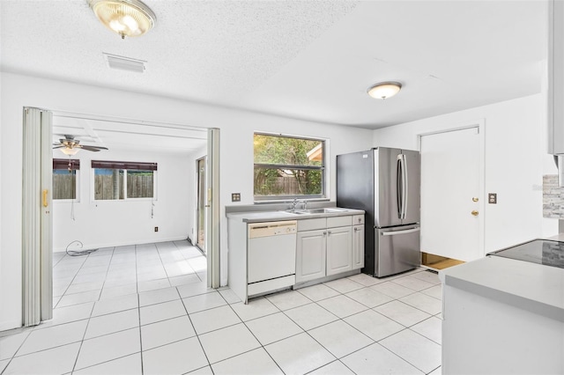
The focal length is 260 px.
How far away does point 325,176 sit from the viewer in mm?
4246

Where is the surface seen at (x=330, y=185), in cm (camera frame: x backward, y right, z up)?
(-421, 79, 4)

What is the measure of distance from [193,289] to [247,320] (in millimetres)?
1089

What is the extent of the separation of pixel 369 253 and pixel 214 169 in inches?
95.1

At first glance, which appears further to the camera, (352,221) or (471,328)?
(352,221)

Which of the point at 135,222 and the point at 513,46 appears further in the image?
the point at 135,222

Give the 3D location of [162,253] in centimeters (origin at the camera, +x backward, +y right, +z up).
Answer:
(-495, -228, -127)

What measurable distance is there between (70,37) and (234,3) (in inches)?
48.4

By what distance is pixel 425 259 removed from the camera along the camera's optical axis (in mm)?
4047

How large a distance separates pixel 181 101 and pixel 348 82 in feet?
6.30

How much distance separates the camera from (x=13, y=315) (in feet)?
7.54

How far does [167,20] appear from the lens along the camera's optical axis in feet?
5.27

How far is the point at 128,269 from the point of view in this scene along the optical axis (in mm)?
4012

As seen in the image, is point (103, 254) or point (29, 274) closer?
point (29, 274)

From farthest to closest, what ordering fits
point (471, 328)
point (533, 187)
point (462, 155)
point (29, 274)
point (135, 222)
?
point (135, 222), point (462, 155), point (533, 187), point (29, 274), point (471, 328)

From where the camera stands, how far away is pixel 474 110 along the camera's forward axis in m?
3.34

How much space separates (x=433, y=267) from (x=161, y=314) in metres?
3.72

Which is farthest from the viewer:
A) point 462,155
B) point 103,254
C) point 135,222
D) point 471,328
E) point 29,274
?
point 135,222

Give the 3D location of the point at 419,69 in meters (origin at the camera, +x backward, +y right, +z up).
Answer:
(-2.27, 1.20, 1.04)

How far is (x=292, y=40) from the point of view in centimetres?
184

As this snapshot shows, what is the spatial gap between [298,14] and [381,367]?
2.38m

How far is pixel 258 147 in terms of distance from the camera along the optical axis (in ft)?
12.3

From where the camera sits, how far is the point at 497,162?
314 cm
